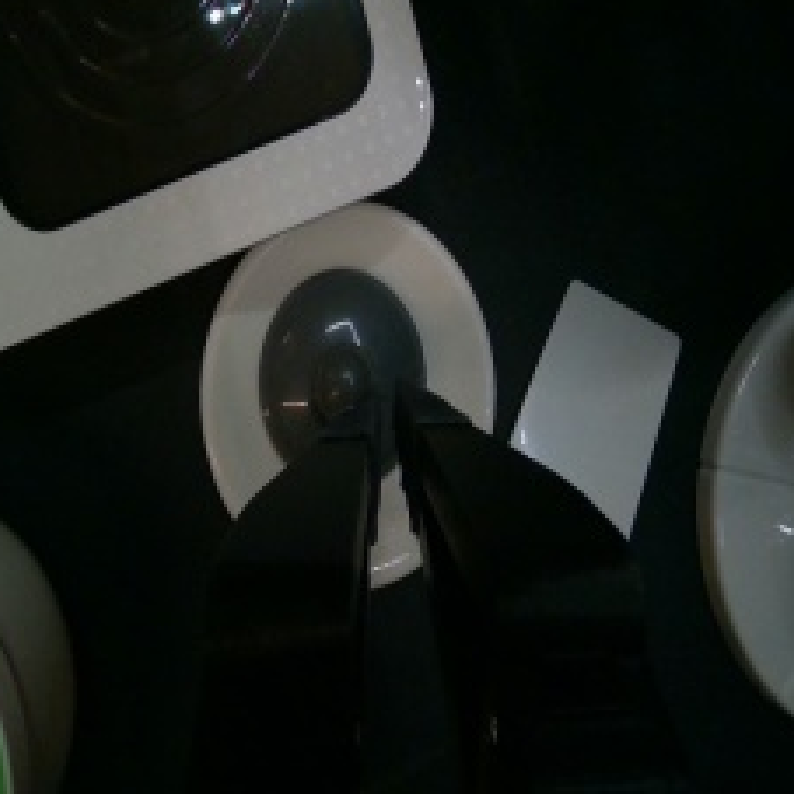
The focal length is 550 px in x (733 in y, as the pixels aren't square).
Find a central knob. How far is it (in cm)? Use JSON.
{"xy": [344, 383], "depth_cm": 17.5}
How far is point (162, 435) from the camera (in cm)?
18.8
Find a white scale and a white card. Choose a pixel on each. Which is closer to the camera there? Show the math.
White scale: pixel (159, 57), depth ≈ 16.2 cm
White card: pixel (599, 410), depth ≈ 19.4 cm
Comparison: 16.2 < 19.4
Closer to the camera: white scale
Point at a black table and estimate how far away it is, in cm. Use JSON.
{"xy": [124, 390], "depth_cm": 18.7}
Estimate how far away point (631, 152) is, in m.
0.200
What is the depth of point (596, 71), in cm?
20.1
